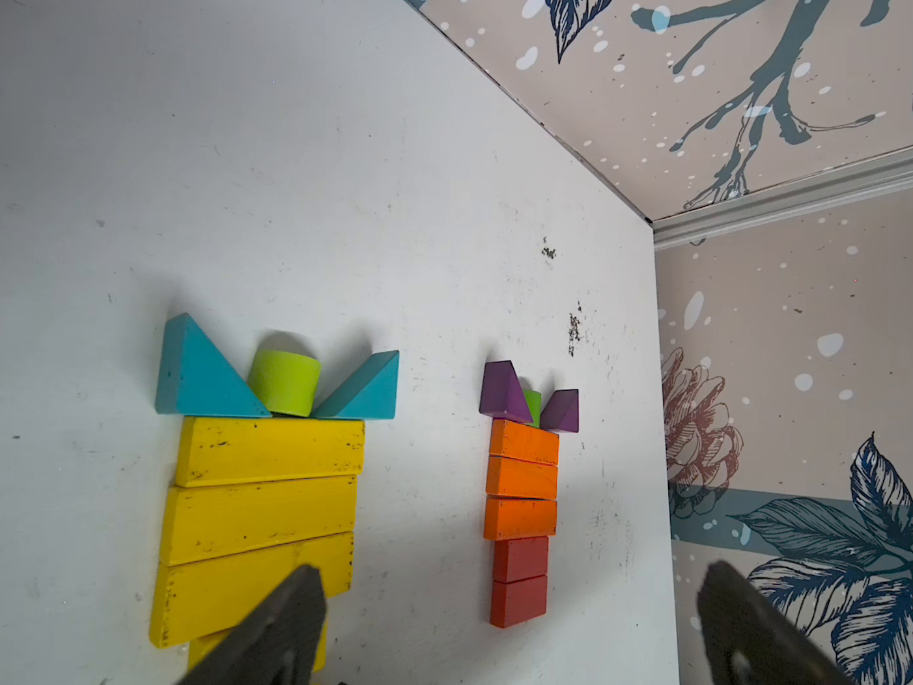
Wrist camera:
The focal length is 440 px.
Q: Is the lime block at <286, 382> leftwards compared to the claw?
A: yes
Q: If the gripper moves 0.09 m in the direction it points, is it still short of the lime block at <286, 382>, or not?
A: yes
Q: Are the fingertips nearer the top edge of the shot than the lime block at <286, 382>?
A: no
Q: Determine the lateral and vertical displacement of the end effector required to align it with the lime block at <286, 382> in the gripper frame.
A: left by 0.119 m, then down by 0.040 m
